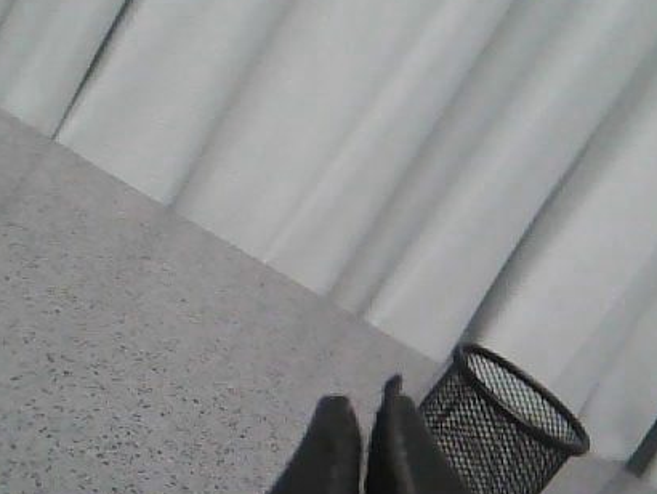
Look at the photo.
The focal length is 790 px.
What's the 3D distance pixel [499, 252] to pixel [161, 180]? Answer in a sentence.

A straight line from pixel [499, 252] to pixel [161, 180] would be 12.0 inches long.

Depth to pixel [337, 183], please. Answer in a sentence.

Looking through the camera, pixel [337, 183] is about 26.2 inches away.

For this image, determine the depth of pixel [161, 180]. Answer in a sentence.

Relative to the camera, pixel [161, 180] sits at a depth of 26.0 inches.

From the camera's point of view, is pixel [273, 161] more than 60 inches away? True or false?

false

